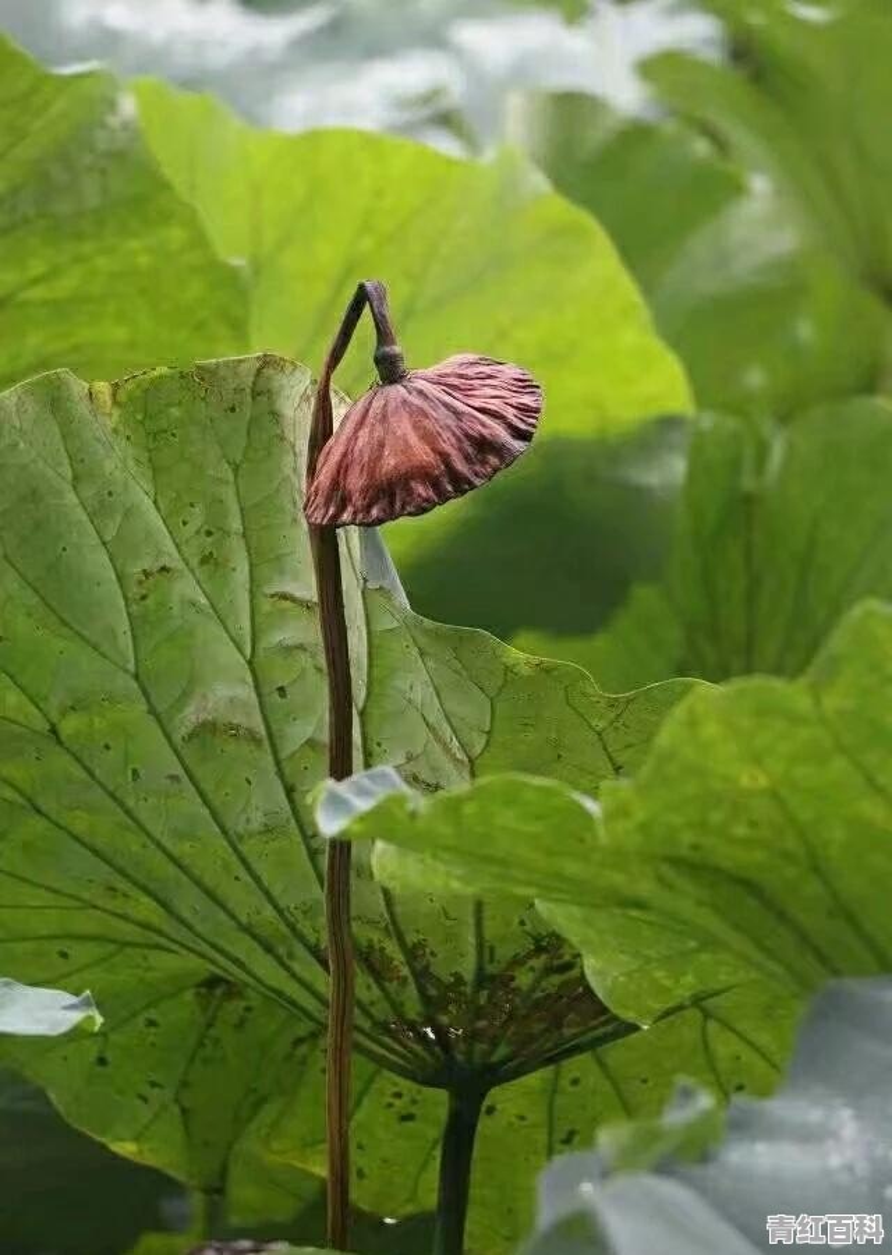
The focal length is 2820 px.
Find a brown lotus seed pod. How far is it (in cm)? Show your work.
Position in the image: (424, 439)
Edge pixels: (304, 509), (533, 378)
Size in pixels = √((533 − 304)² + (509 − 378)²) = 264 px
Actual size ≈ 9.5 cm
Distance = focal length × actual size / size in pixels = 2820 × 9.5 / 264 = 101.5 cm
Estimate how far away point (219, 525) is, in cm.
115.3
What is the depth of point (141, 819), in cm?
115.6
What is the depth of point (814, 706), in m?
0.972
